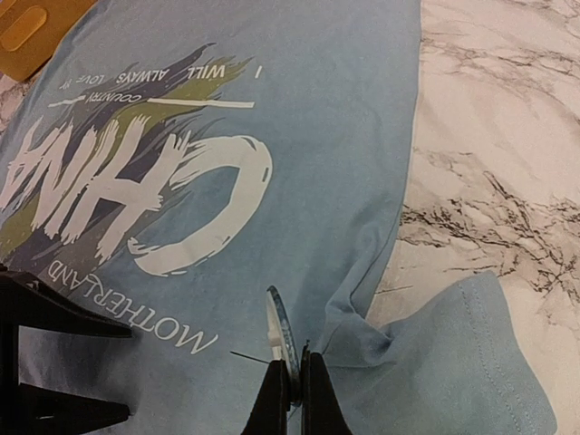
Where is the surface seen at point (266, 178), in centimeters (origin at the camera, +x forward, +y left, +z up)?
(17.8, 0.9, 2.1)

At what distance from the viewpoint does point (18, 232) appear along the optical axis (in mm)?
223

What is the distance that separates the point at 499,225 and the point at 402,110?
9.0cm

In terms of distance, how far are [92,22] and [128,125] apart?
0.281m

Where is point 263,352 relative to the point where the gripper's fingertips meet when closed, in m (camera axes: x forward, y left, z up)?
(0.051, 0.011, -0.016)

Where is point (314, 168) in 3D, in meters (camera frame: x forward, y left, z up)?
(0.174, -0.018, 0.026)

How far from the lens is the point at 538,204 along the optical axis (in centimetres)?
13.8

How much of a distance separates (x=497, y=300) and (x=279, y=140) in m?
0.152

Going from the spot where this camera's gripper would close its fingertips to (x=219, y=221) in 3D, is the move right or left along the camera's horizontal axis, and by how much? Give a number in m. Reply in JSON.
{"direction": "left", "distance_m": 0.037}

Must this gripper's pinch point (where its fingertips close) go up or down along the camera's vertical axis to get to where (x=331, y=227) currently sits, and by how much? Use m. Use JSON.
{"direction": "up", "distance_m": 0.045}

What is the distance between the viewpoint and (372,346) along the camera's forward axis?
0.130m

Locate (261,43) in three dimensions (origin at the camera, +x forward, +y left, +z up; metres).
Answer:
(0.223, 0.017, 0.137)

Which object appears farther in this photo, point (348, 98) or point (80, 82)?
point (80, 82)

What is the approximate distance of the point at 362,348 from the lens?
5.15 inches

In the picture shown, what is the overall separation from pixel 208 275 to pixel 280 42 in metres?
0.181

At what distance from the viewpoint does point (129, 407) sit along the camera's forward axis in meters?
0.147

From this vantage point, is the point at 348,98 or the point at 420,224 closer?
the point at 420,224

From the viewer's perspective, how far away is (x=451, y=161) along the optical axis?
15.9 centimetres

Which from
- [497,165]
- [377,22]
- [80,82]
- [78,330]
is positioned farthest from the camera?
[80,82]

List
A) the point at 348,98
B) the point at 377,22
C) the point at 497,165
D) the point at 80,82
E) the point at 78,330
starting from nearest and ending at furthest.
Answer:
1. the point at 78,330
2. the point at 497,165
3. the point at 348,98
4. the point at 377,22
5. the point at 80,82

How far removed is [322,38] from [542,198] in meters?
0.189

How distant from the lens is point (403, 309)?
0.139 m

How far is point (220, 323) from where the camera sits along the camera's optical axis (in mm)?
155

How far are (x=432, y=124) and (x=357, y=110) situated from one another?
0.048 meters

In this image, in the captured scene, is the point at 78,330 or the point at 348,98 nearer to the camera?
the point at 78,330

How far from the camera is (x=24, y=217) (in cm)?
22.7

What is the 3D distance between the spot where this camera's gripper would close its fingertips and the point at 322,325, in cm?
5.1
